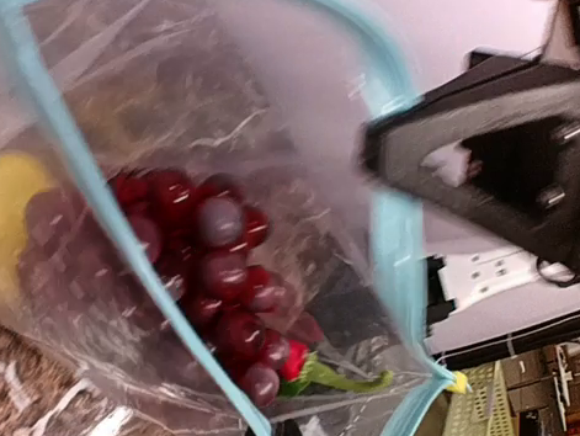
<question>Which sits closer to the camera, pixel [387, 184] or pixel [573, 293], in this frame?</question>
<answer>Pixel [387, 184].</answer>
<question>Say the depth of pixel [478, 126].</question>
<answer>105 mm.</answer>
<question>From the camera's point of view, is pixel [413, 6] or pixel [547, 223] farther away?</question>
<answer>Pixel [413, 6].</answer>
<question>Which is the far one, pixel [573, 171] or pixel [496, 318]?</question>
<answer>Pixel [496, 318].</answer>
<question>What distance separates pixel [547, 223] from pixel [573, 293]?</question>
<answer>579 mm.</answer>
